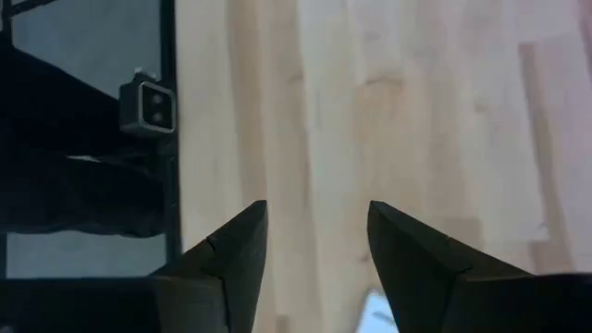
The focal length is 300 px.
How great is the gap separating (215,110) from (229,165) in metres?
0.06

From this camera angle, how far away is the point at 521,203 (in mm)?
230

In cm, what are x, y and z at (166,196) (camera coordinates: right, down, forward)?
(-13.7, 3.3, 32.3)

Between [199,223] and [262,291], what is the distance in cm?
9.3

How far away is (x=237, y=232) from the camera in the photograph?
78 millimetres

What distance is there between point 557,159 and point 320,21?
22.8cm

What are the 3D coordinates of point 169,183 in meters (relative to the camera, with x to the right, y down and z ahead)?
(-0.134, 0.019, 0.322)

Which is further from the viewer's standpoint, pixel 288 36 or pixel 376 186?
pixel 288 36

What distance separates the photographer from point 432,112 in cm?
25.3

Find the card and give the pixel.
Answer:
(376,320)

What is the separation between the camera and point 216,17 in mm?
320

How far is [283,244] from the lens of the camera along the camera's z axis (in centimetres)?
28.3

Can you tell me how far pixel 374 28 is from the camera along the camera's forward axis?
27.2 centimetres

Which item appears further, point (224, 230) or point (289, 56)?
point (289, 56)

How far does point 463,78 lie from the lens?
247 millimetres

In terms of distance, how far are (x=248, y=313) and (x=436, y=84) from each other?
24.4 centimetres

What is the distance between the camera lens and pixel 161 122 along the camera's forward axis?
11.62 inches

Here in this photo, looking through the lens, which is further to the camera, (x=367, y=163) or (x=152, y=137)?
(x=152, y=137)
